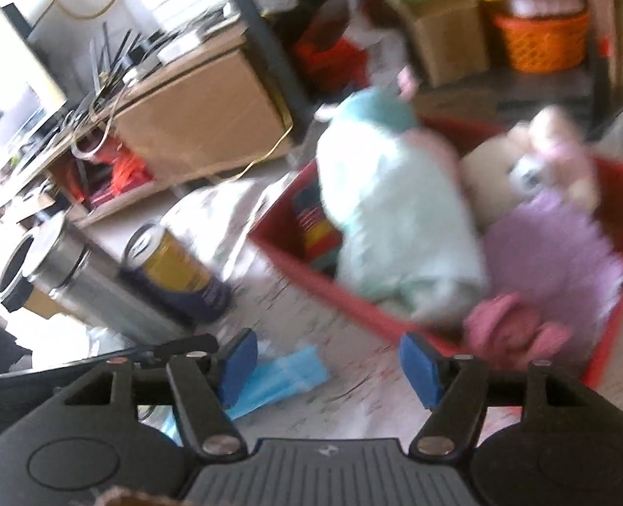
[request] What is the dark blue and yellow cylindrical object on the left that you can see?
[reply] A drink can
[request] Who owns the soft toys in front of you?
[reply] Can't tell from the photo
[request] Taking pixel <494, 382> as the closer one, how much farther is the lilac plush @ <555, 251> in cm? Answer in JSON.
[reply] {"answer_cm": 11.6}
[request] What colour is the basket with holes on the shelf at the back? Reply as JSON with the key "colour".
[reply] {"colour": "orange"}
